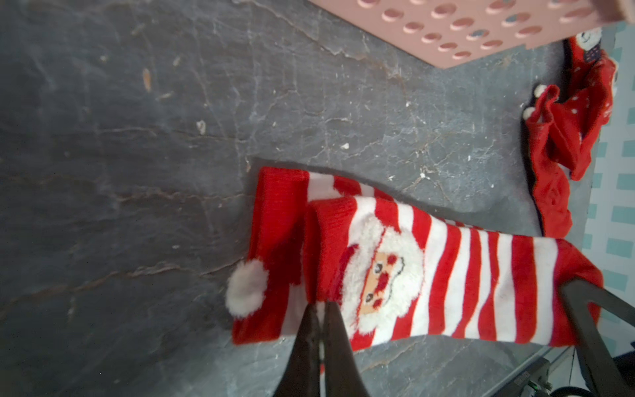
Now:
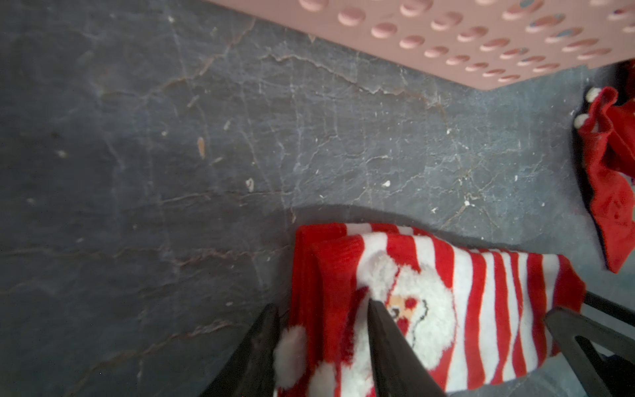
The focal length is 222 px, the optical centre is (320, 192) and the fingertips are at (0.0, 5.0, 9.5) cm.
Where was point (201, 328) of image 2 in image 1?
[143, 269]
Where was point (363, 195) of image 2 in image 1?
[322, 154]
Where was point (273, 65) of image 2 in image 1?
[229, 6]
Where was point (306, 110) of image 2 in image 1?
[264, 59]
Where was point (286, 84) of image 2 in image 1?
[243, 29]
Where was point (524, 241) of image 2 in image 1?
[474, 217]
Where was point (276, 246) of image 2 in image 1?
[228, 194]
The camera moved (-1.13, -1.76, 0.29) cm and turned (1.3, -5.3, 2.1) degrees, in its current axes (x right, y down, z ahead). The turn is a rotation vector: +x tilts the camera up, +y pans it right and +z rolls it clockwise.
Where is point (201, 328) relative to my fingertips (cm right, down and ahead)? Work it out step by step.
In image 1: (143, 269)
Lens distortion: small
Without the rotation = (143, 269) rotated by (-1.3, 5.3, -2.1) degrees = (176, 275)
Shift in y = 275 - 328 = -53 px
Pixels from centre = 275 - 192 = 83 px
Depth = (focal length * move down - pixels from centre * move ahead) / shift = (222 * (-1.76) - 83 * 0.29) / (-53) = (-390.72 - 24.07) / (-53) = -414.79 / (-53) = 7.8 cm
Right of the camera ~ -4.2 cm
Down from the camera ~ 4.5 cm
From the fingertips = (right, down, depth) - fingertips = (-4.2, 4.5, 7.8) - (0.0, 5.0, 9.5) = (-4.2, -0.5, -1.7) cm
Between the fingers? maybe
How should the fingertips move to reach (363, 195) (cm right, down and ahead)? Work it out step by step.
In image 1: (322, 154)
Lens distortion: small
Without the rotation = (322, 154) rotated by (-1.3, 5.3, -2.1) degrees = (341, 159)
Shift in y = 159 - 195 = -36 px
Pixels from centre = 159 - 192 = -33 px
Depth = (focal length * move down - pixels from centre * move ahead) / shift = (222 * (-1.76) - (-33) * 0.29) / (-36) = (-390.72 - (-9.57)) / (-36) = -381.15 / (-36) = 10.6 cm
Right of the camera = (x - centre x) * depth / focal length = (363 - 320) * 10.6 / 222 = 2.1 cm
Down from the camera = (y - centre y) * depth / focal length = (195 - 192) * 10.6 / 222 = 0.1 cm
From the fingertips = (right, down, depth) - fingertips = (2.1, 0.1, 10.6) - (0.0, 5.0, 9.5) = (2.1, -4.9, 1.1) cm
Between the fingers? no
